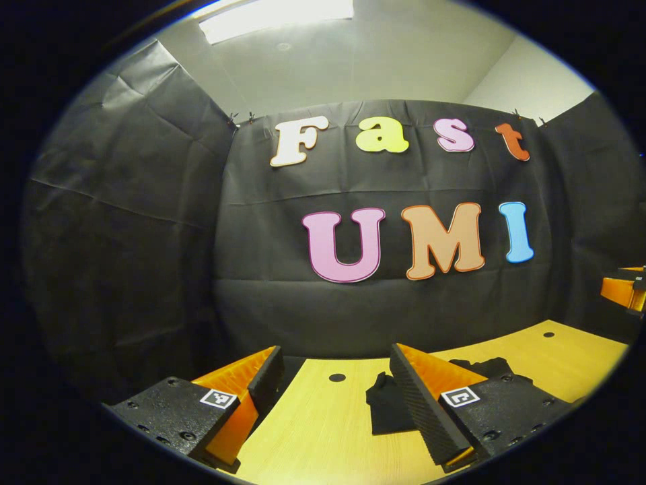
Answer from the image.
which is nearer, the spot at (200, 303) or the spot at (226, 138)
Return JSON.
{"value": "spot at (200, 303)"}
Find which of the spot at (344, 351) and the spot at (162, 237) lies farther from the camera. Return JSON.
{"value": "spot at (344, 351)"}
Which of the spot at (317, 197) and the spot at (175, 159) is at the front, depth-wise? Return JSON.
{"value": "spot at (175, 159)"}
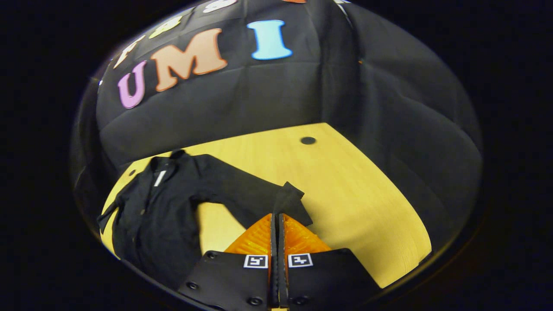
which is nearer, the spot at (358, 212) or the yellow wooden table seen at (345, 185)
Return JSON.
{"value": "spot at (358, 212)"}
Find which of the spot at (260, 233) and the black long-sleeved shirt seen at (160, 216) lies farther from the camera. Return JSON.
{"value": "black long-sleeved shirt seen at (160, 216)"}
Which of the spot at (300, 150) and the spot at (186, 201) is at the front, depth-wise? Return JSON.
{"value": "spot at (186, 201)"}
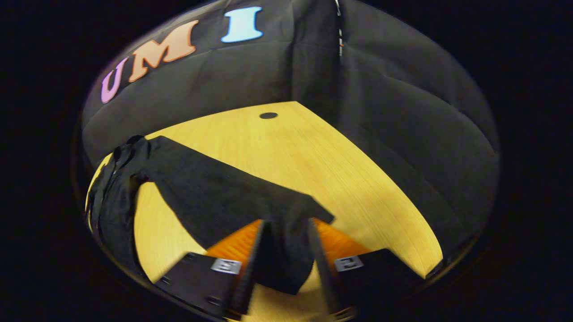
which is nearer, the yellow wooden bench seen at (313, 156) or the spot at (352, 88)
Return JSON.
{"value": "yellow wooden bench seen at (313, 156)"}
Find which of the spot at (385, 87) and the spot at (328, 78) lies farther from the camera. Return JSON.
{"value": "spot at (328, 78)"}
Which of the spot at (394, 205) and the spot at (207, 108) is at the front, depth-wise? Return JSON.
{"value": "spot at (394, 205)"}
